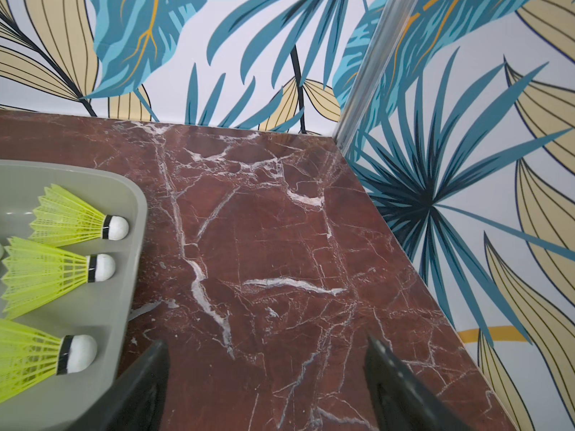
Please tell me the depth of pixel (534,139) as seen from the camera. Use m. Number only.
0.29
Give the depth of pixel (94,58) relative to the camera. Use m. Number only.
0.37
please estimate depth for pixel (331,17)
Use m. Number only.
0.45
Is it pixel (255,174) or pixel (461,381) that's farther from the camera?
pixel (255,174)
Estimate how far from the lens pixel (281,144) is. Use m. Number only.
0.50
